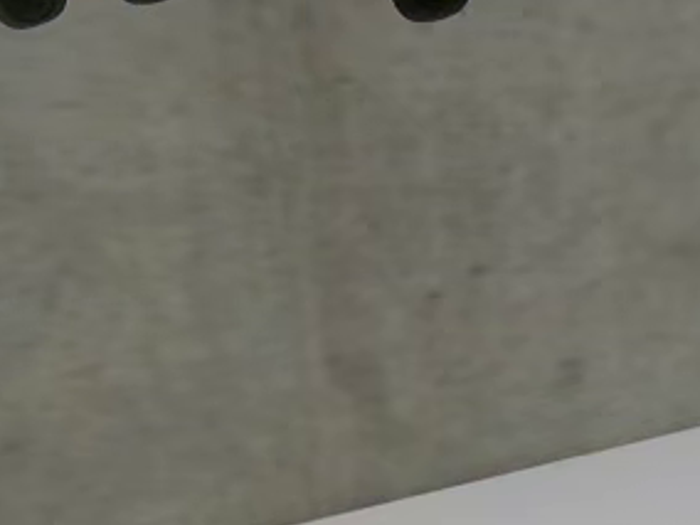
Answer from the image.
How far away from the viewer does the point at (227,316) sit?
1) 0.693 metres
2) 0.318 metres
1
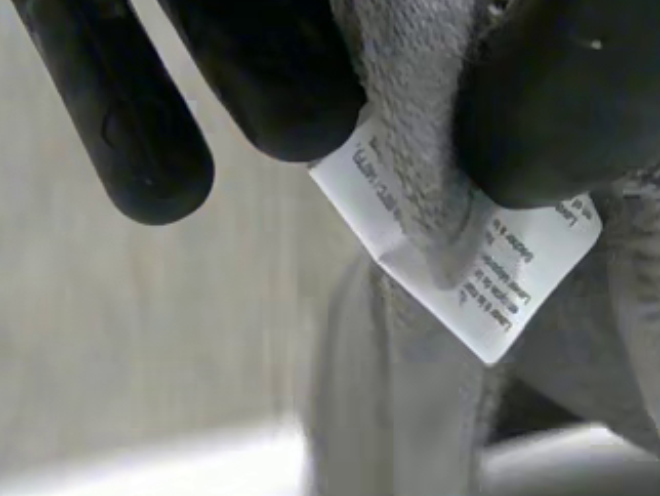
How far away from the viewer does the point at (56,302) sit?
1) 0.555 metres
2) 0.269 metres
1
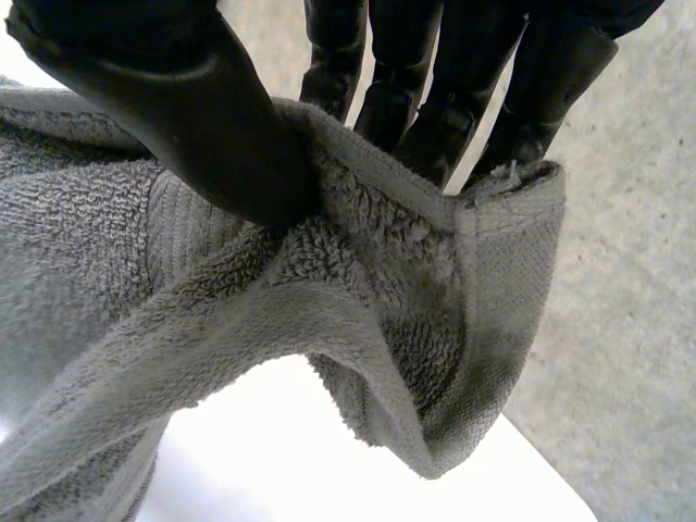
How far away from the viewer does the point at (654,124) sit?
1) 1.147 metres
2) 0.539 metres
2
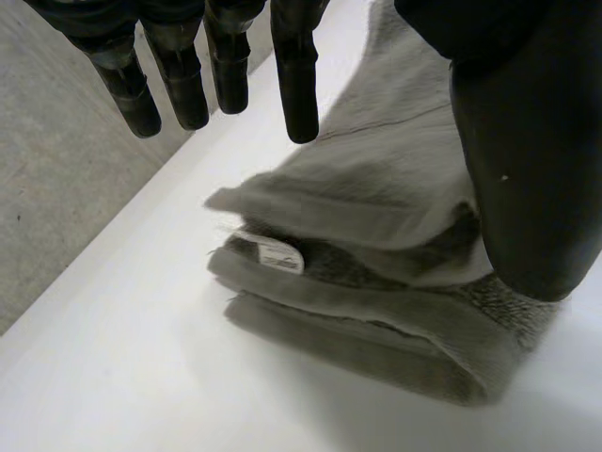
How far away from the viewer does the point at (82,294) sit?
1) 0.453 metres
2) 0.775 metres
1
